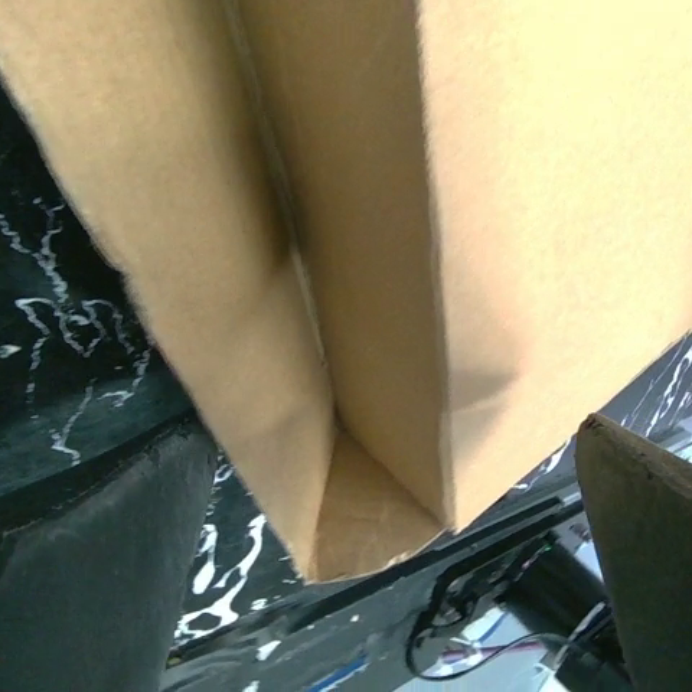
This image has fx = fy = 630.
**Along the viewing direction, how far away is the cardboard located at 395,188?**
The depth at the cardboard located at 395,188 is 0.106 m.

